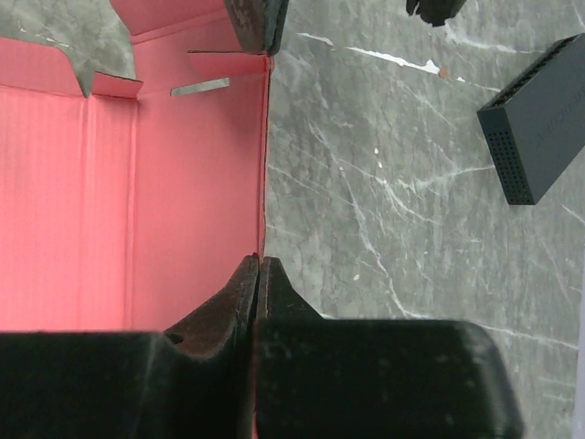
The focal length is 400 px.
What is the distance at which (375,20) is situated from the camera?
287mm

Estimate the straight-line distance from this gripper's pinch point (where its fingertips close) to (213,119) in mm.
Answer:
67

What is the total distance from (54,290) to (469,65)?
0.354m

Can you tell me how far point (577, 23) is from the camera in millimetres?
443

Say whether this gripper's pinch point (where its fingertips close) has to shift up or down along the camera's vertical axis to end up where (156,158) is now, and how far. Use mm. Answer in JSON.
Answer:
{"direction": "up", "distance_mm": 47}

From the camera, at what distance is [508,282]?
15.66 inches

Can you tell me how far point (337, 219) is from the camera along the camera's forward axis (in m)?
0.279

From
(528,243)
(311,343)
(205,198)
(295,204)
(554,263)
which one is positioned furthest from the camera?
(554,263)

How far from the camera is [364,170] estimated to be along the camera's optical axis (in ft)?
0.949

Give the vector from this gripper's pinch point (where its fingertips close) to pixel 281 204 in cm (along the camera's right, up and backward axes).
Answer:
(0.4, 2.8, -10.5)

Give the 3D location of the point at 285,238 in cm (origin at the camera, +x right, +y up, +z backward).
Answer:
(-0.5, -1.2, -25.6)

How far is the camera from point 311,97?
0.261 meters

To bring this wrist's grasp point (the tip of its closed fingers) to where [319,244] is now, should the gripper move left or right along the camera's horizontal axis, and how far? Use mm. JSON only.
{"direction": "right", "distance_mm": 29}

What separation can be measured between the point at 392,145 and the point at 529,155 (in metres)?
0.146

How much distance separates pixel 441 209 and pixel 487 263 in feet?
0.281

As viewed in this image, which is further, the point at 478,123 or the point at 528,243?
the point at 528,243

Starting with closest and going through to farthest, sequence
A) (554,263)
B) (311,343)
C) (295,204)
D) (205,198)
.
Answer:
(311,343) → (205,198) → (295,204) → (554,263)

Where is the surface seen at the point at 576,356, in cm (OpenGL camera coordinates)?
(34.0, -16.4, -48.4)

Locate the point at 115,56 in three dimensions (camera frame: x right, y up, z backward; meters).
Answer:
(-0.090, 0.083, -0.196)

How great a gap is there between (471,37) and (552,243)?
24.4cm

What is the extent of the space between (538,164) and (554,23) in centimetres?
16.8

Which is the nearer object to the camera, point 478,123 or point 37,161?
point 37,161

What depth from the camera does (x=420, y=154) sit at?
32.0 centimetres

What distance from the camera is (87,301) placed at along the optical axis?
0.192m

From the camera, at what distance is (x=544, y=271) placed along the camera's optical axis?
434 mm

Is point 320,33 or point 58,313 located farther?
point 320,33

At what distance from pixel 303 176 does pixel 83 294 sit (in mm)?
146
